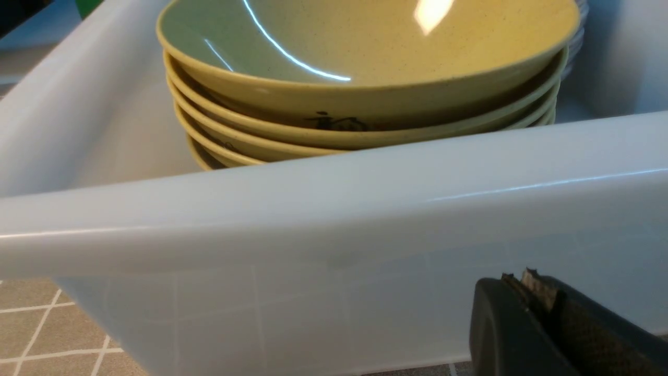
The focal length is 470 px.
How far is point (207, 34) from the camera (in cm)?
28.3
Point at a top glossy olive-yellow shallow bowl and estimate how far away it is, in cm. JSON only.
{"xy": [386, 64], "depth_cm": 33.5}
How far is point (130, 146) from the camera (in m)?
0.264
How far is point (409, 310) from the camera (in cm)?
19.7
